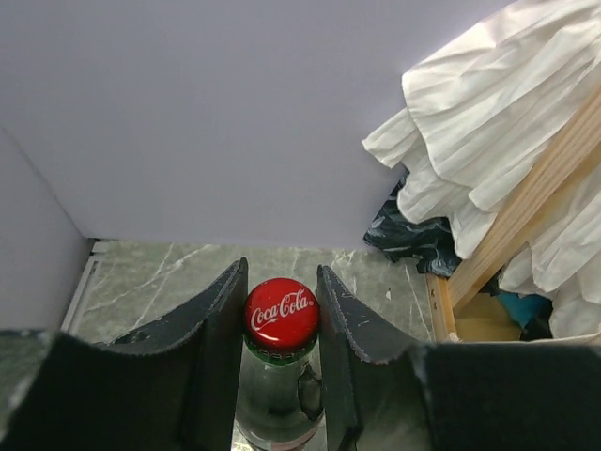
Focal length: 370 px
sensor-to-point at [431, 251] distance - 61.6 centimetres
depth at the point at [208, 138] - 50.6 centimetres
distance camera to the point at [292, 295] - 12.4 centimetres
